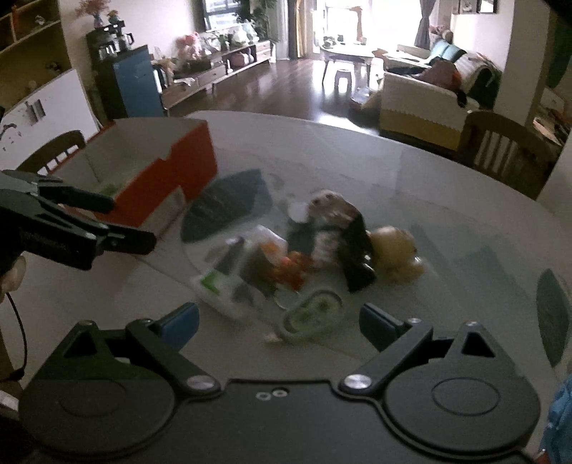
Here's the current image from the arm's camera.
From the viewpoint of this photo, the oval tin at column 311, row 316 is 28 cm away.
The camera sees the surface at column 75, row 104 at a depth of 133 cm.
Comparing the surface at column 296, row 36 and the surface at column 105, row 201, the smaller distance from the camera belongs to the surface at column 105, row 201.
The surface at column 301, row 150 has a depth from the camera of 50 cm.
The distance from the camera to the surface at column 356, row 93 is 236 cm.
